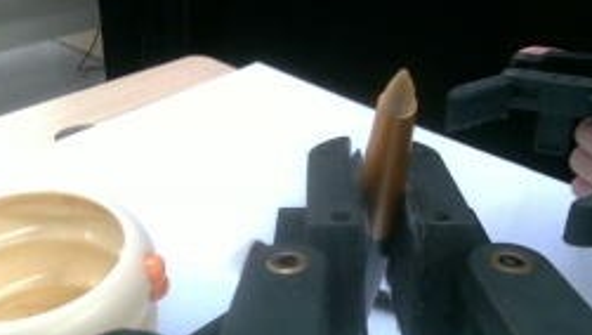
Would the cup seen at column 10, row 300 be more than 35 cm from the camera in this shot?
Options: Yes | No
No

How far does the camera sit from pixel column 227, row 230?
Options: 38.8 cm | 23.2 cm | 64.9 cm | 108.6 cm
38.8 cm

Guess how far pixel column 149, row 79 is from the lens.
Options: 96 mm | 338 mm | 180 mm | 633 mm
633 mm

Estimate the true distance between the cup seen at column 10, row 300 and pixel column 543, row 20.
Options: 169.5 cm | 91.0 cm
91.0 cm

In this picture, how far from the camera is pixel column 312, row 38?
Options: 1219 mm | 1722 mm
1219 mm

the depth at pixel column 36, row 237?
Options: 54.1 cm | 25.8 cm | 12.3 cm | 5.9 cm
25.8 cm

